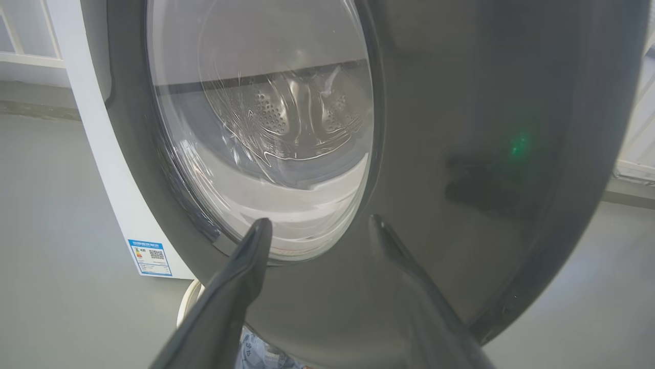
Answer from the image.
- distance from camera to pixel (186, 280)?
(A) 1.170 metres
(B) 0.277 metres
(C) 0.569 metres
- C
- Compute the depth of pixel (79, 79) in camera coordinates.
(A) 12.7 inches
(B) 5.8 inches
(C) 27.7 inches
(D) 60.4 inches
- A
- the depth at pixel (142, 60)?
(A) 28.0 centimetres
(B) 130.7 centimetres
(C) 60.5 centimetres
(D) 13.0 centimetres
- A
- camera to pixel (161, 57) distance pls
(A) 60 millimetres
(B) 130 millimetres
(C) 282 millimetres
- C
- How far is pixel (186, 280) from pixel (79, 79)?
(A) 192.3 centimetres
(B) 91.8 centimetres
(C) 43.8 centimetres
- C
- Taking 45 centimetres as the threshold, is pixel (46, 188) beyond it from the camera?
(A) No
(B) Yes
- B
